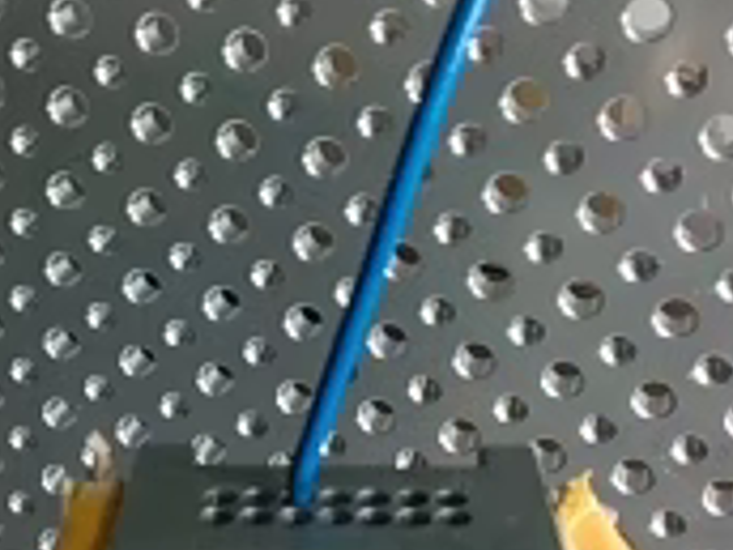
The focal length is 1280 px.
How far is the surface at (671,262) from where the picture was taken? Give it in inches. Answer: 10.7 inches.
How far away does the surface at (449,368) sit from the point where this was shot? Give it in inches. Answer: 11.5 inches.
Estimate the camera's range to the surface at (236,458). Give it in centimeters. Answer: 31.5 centimeters.
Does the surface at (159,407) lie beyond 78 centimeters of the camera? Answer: Nope.
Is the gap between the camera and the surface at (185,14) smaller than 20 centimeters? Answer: Nope.
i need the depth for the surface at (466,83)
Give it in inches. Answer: 10.5 inches.
